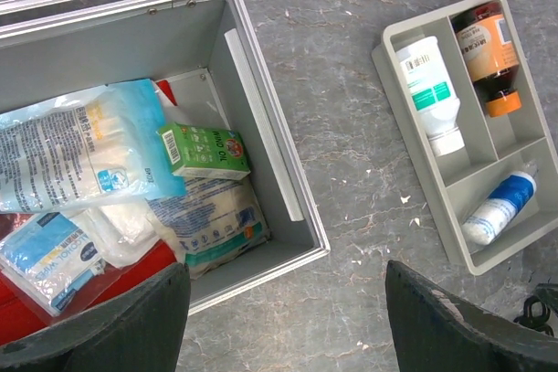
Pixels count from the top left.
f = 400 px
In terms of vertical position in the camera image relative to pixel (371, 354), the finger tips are further up.
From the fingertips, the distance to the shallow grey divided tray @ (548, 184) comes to 37.3 cm.
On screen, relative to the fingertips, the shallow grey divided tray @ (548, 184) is higher.
